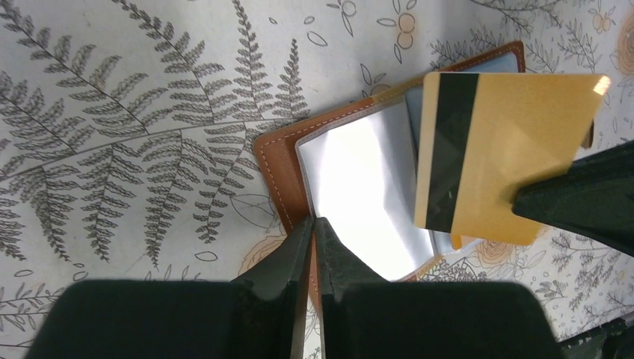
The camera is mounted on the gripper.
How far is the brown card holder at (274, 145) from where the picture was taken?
14.0 cm.
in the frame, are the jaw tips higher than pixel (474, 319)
Yes.
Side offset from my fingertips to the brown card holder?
Left 1.7 cm.
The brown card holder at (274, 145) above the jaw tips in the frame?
Yes.
